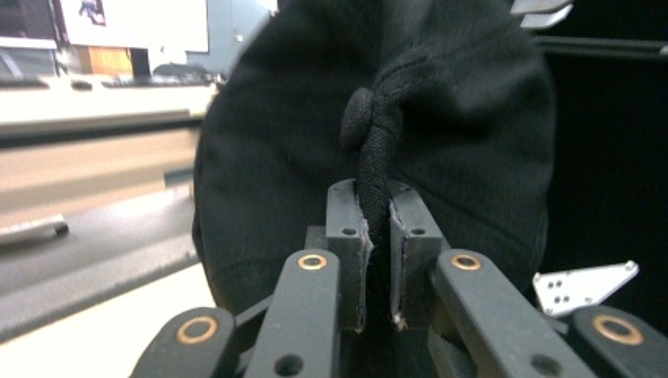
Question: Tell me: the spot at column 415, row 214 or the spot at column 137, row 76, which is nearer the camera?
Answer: The spot at column 415, row 214

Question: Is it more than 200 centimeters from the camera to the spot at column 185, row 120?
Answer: No

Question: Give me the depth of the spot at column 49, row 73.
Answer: Approx. 153 centimeters

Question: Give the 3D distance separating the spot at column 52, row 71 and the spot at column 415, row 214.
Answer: Approx. 201 centimeters

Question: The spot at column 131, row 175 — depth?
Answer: Approx. 137 centimeters

